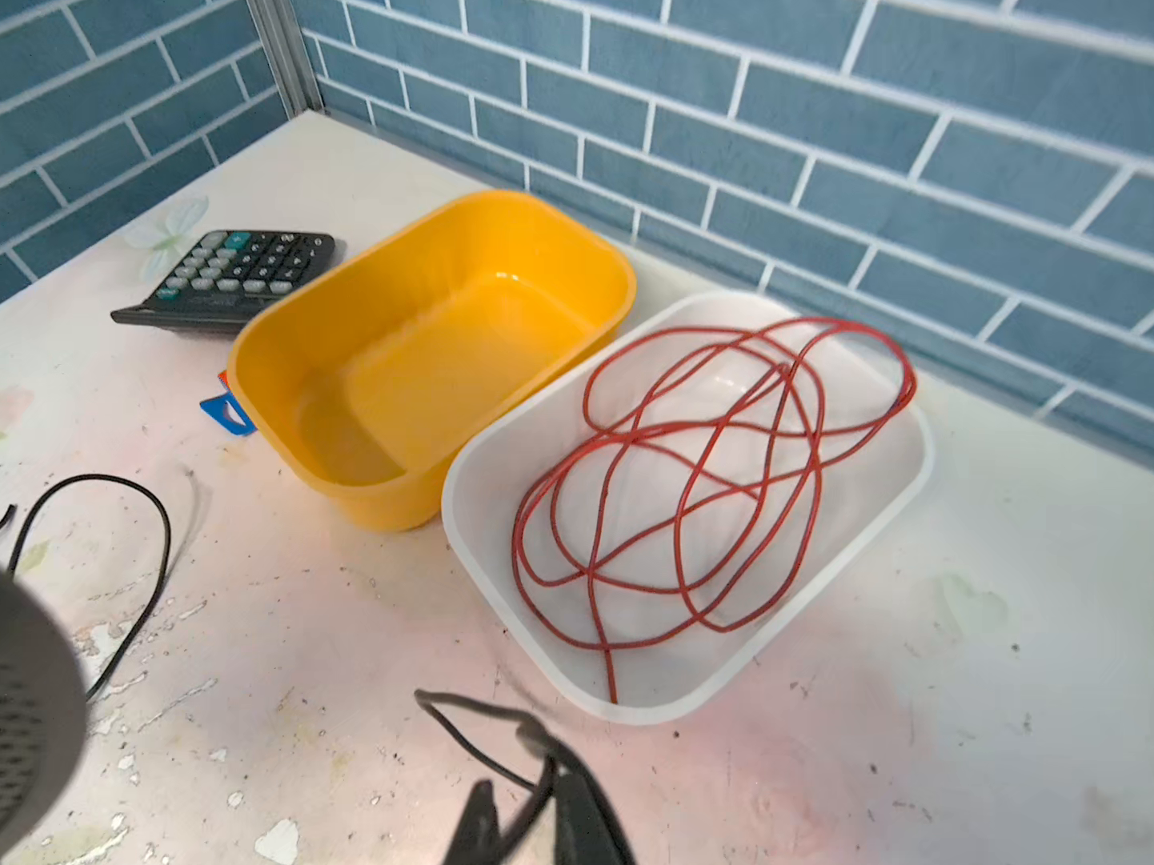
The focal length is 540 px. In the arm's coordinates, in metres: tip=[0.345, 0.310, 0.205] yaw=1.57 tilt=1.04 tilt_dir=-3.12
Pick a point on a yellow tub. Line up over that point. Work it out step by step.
Yellow tub: pixel (372, 498)
Spot straight below the gripper: (535, 846)
Offset right in the picture ≈ -0.079 m
Offset up in the picture ≈ 0.142 m
Picture right, in the arm's axes = (cos(yaw), sin(yaw)) = (cos(1.57), sin(1.57)) = (0.001, 1.000)
Picture up, in the arm's axes = (-sin(yaw), cos(yaw)) = (-1.000, 0.001)
Move = offset right × picture right + offset up × picture up = -0.079 × (0.001, 1.000) + 0.142 × (-1.000, 0.001) = (-0.142, -0.079) m
New position = tip + move = (0.345, 0.310) + (-0.142, -0.079) = (0.203, 0.231) m
Distance to move = √((-0.142)² + (-0.079)²) = 0.162 m
Lined up before moving (within 0.02 m)? 0.162 ≥ 0.02, so no
